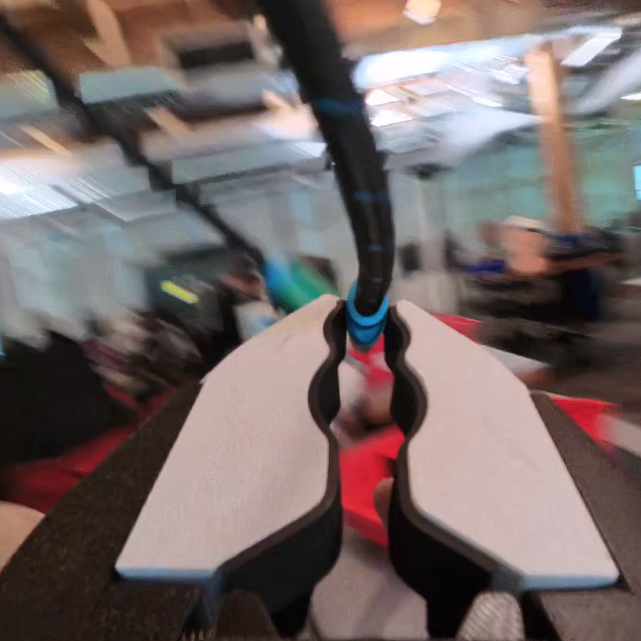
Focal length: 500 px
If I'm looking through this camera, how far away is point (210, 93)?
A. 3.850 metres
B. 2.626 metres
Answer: A
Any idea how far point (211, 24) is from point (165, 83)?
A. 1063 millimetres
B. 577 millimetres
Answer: A
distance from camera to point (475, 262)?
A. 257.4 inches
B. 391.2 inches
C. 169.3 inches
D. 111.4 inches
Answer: C
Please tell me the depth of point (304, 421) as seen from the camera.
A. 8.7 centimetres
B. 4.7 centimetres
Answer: A
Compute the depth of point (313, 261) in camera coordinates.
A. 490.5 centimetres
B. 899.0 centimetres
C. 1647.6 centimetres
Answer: A
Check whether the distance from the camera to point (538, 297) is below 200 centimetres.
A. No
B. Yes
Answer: A
